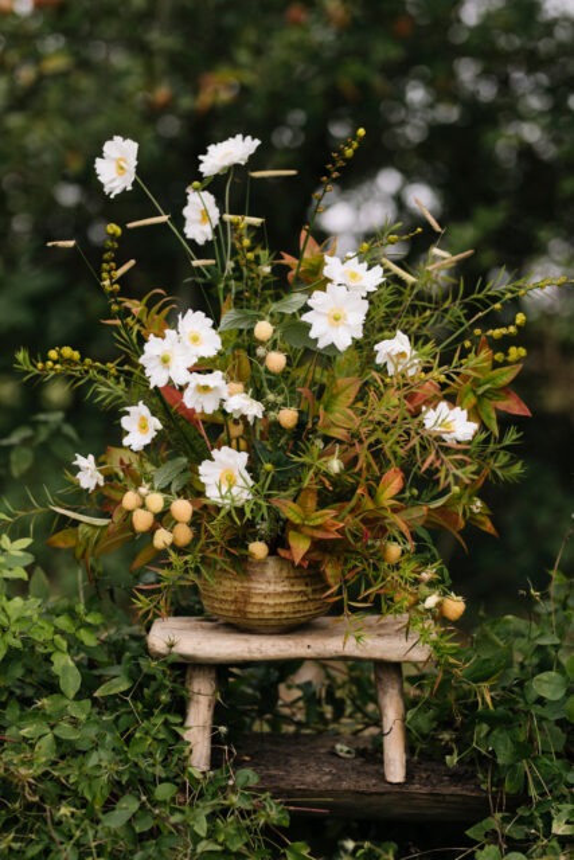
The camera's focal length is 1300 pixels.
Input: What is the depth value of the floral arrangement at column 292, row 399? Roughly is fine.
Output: 137 centimeters
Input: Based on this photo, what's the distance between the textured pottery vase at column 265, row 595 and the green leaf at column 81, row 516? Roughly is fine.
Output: 21 centimeters
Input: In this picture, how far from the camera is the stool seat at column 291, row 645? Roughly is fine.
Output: 136 centimeters
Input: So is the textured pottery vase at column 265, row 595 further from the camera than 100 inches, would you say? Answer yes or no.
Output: No
